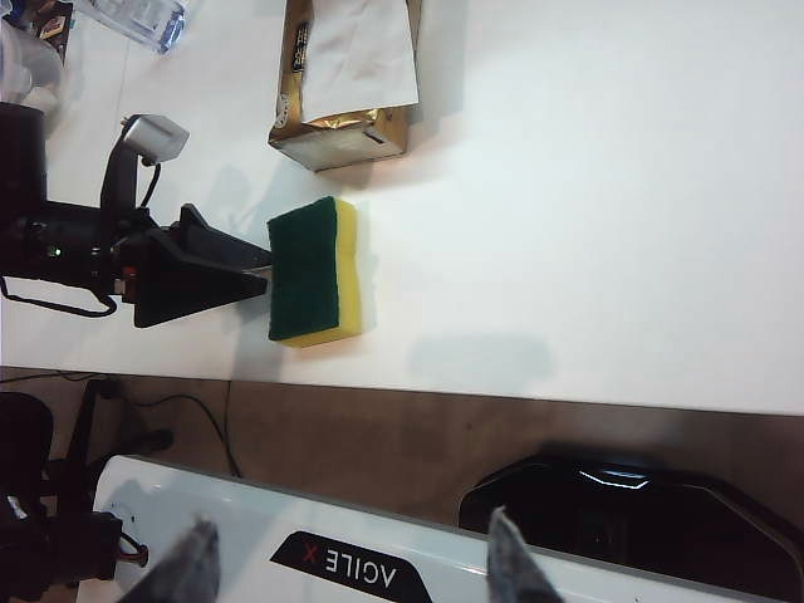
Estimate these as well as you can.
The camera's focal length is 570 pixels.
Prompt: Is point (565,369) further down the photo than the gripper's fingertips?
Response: No.

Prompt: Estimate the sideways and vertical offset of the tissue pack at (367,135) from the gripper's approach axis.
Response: Left: 2.8 cm, down: 3.1 cm.

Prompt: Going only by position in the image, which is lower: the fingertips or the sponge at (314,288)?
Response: The fingertips.

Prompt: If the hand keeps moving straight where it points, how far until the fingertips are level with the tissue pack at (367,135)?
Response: 34.5 cm.

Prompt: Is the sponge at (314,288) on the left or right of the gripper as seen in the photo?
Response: Left.

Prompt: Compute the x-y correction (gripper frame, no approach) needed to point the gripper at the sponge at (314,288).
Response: Left: 6.8 cm, down: 13.2 cm.

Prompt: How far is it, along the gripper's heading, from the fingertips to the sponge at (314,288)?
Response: 30.2 cm.

